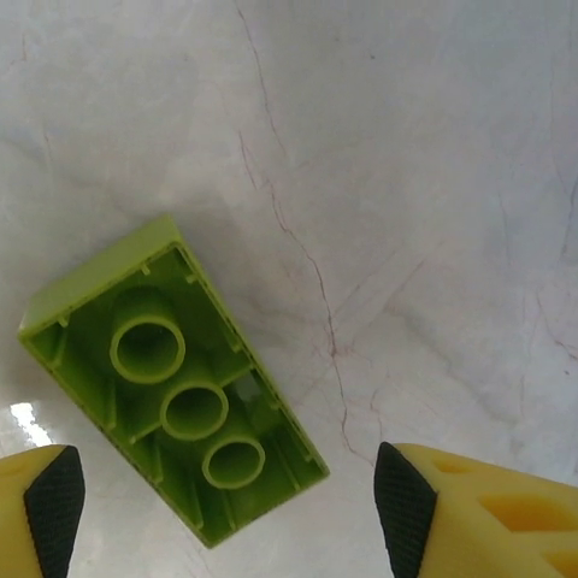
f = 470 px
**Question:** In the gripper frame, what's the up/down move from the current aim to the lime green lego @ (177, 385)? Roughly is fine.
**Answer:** 2 centimetres up

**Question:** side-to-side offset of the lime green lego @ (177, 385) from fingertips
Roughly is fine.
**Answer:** 1 centimetre left

